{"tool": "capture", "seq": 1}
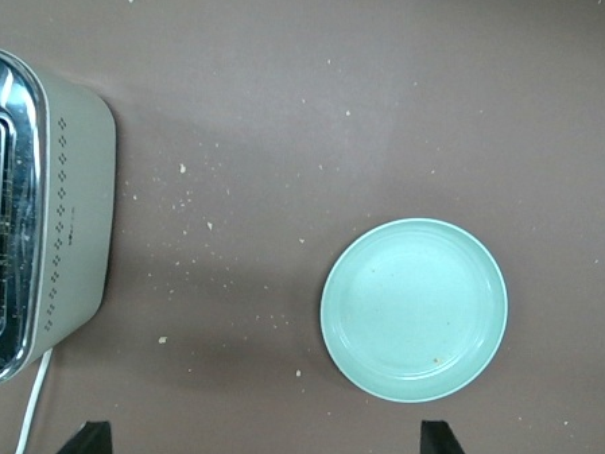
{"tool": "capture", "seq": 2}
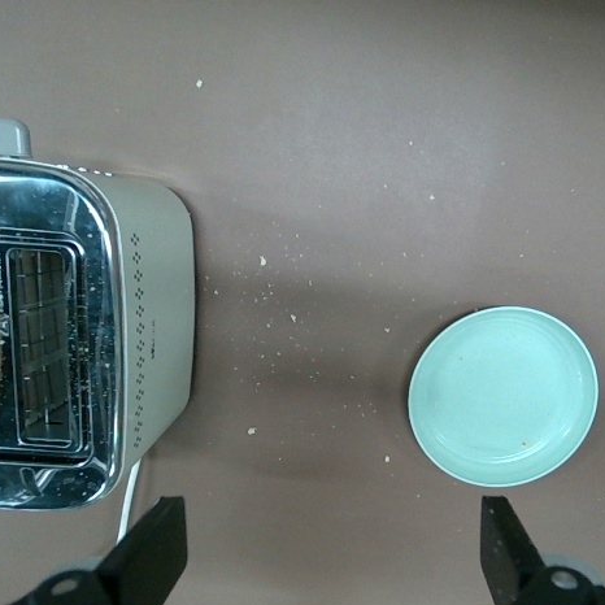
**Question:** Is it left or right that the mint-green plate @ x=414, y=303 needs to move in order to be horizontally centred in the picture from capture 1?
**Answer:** left

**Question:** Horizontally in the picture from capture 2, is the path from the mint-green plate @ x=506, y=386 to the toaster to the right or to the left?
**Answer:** left

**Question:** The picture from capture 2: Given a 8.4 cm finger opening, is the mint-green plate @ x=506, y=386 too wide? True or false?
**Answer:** true

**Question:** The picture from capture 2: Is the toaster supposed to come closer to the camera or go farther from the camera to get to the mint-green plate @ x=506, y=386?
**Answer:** farther

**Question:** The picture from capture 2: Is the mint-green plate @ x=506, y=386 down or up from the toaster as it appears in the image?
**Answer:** down

